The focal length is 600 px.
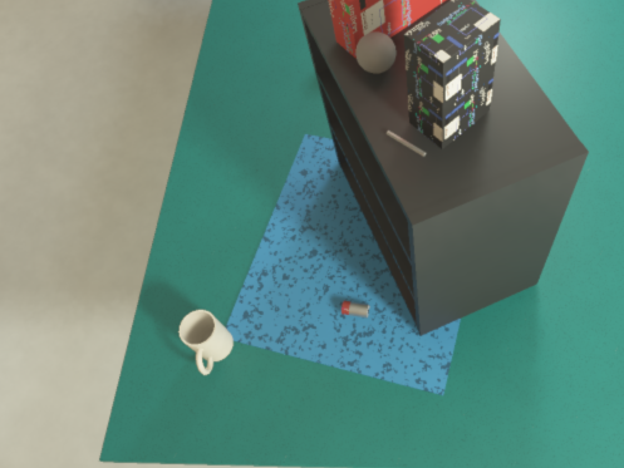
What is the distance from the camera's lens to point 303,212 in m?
1.303

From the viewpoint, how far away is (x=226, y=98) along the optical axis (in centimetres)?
149.2

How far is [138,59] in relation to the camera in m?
2.780

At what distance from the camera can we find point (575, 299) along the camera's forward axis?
43.68 inches

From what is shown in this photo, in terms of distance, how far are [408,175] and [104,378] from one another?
5.443 ft

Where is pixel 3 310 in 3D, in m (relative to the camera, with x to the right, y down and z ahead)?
(-1.081, 0.267, 2.306)

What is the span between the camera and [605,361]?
1048 millimetres

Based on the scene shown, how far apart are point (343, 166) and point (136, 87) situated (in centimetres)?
168.3

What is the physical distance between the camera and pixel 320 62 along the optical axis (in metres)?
1.049

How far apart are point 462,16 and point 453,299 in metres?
0.519

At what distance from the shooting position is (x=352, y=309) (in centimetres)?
115.7

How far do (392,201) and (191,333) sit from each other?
18.95 inches

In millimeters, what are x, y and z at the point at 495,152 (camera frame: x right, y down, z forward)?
(240, -107, 762)

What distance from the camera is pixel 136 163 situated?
2.510 meters

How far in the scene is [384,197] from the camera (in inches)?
36.59

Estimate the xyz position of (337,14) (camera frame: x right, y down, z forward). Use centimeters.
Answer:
(3.6, -30.8, 83.4)
